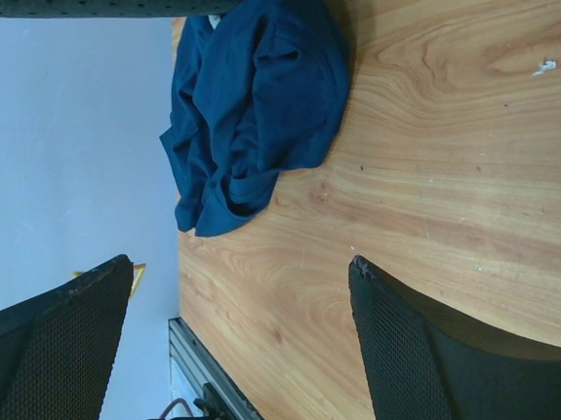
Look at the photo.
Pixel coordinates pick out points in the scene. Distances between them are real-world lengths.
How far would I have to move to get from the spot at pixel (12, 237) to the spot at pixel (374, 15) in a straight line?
63.6 centimetres.
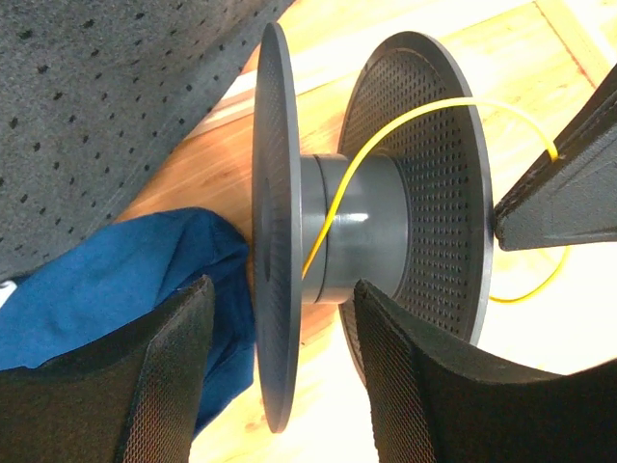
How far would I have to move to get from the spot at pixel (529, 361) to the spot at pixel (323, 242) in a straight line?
25.0 centimetres.
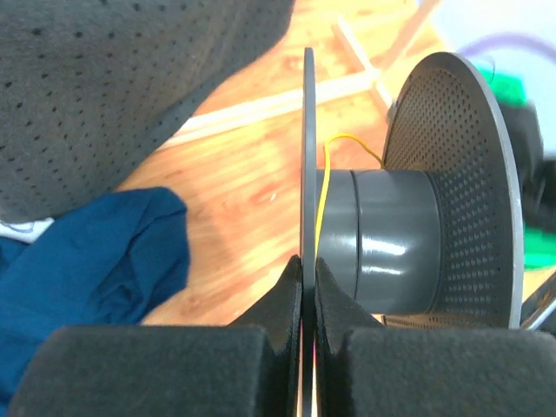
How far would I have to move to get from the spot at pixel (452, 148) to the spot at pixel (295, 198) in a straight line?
40.3 centimetres.
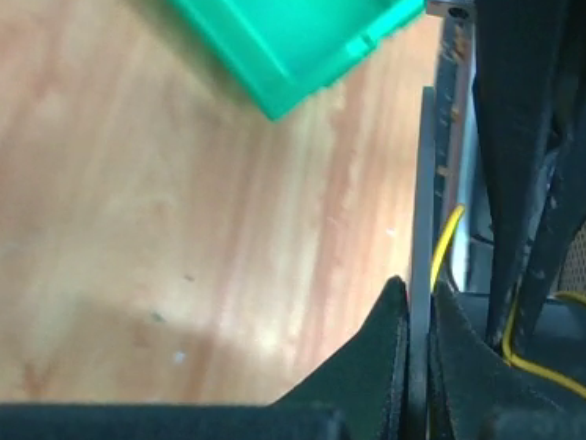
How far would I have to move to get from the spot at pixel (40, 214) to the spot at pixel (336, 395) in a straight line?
33.3 centimetres.
